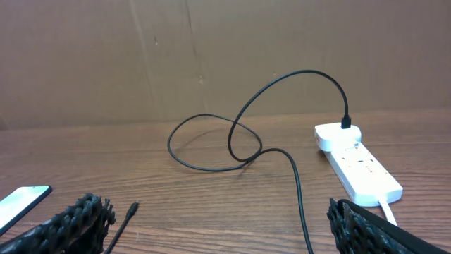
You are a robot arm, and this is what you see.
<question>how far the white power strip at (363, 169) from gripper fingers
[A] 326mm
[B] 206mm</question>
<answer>A</answer>
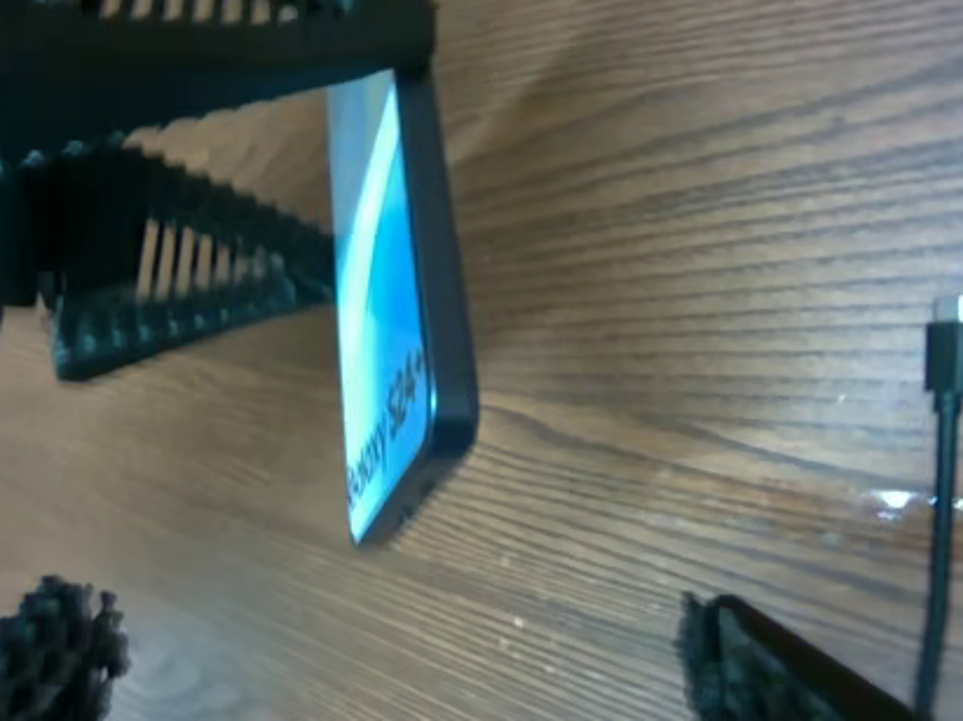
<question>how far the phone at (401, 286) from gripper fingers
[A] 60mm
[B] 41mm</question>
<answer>A</answer>
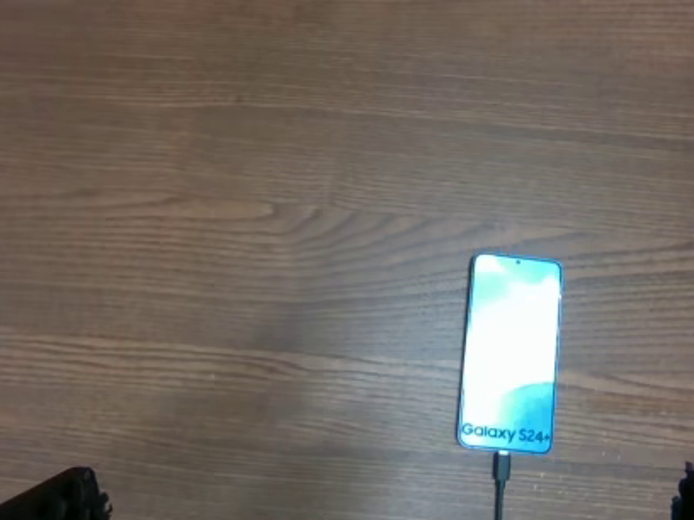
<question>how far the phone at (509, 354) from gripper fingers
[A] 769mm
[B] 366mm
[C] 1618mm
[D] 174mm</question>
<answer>B</answer>
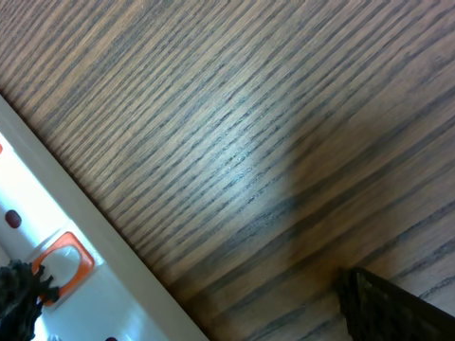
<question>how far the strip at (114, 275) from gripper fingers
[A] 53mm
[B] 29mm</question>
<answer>B</answer>
